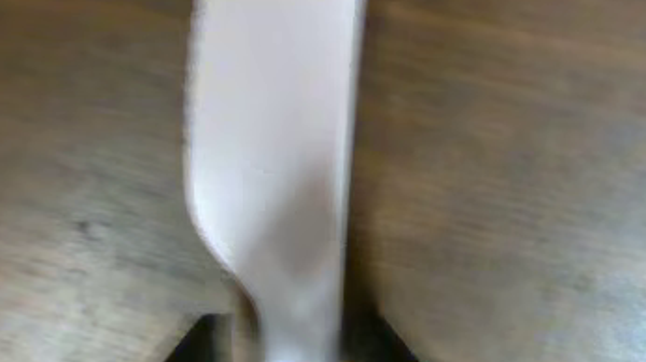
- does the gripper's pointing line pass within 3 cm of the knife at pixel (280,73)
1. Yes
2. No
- 2
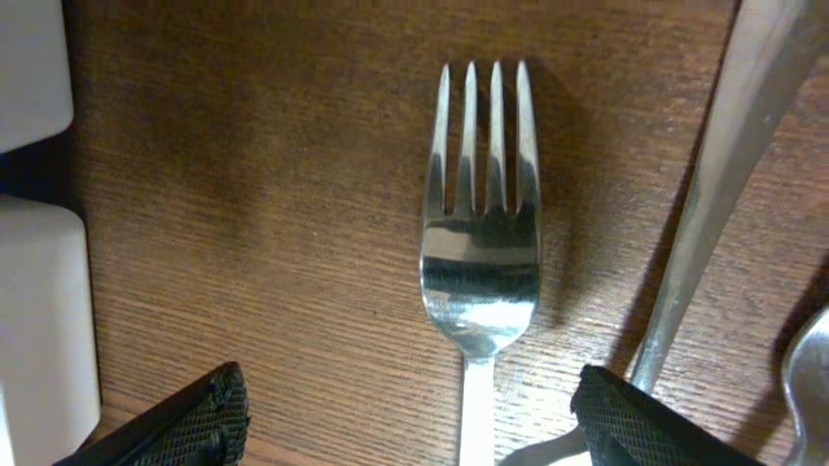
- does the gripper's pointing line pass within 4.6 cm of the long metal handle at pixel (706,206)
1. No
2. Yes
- 1
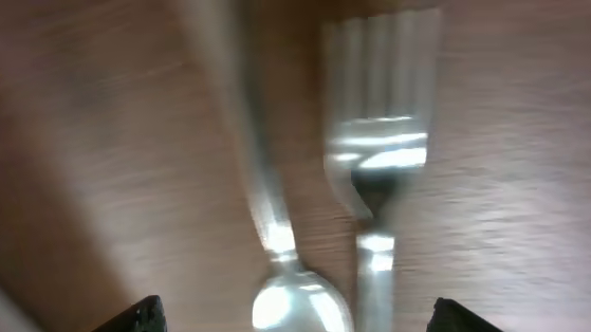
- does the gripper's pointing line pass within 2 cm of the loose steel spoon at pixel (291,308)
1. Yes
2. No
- 2
